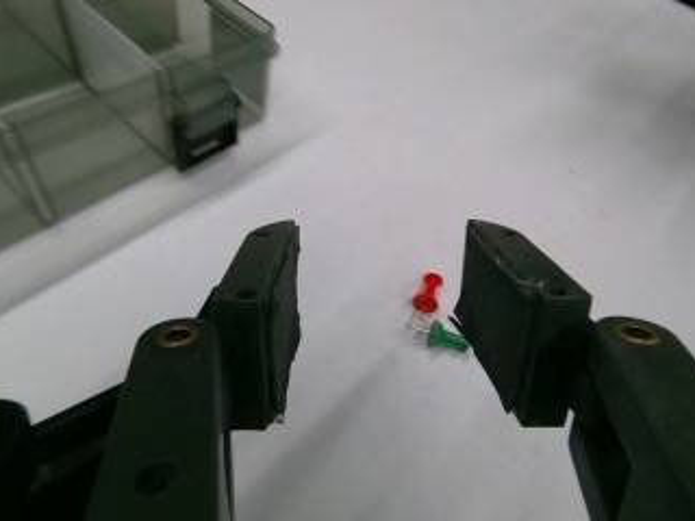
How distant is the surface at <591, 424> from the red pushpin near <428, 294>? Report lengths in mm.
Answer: 96 mm.
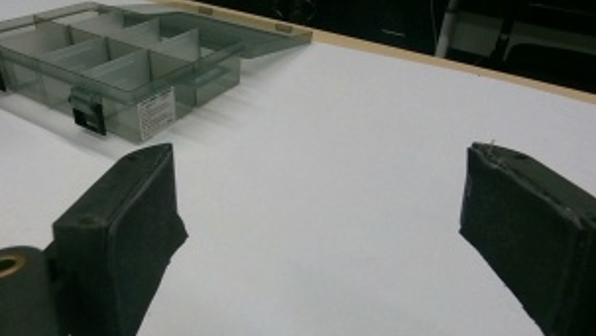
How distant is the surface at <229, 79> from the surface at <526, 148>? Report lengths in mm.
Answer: 238 mm.
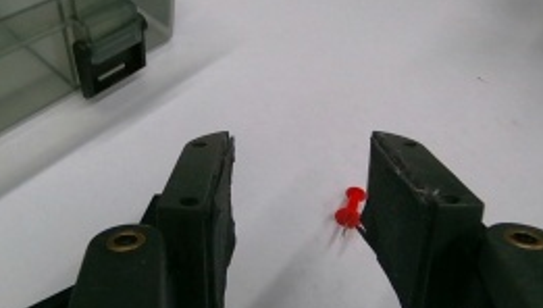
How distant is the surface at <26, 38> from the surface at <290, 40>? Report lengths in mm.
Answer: 115 mm.
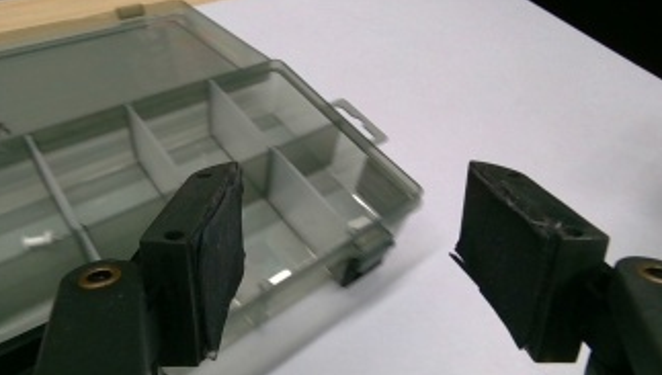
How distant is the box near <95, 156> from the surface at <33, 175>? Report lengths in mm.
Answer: 31 mm.
